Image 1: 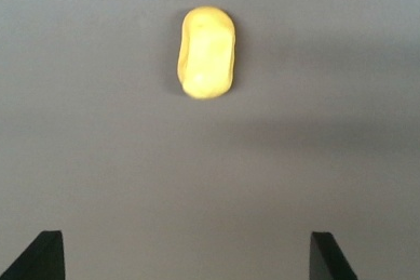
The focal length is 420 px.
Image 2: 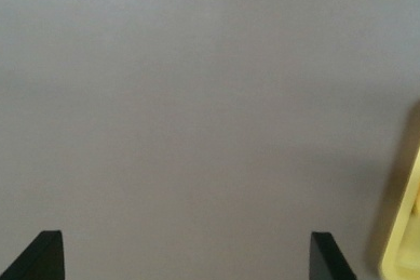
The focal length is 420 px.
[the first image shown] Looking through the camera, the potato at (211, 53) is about 40.2 centimetres away.
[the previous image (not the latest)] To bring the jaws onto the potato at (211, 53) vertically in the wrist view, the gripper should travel 8.6 centimetres up.
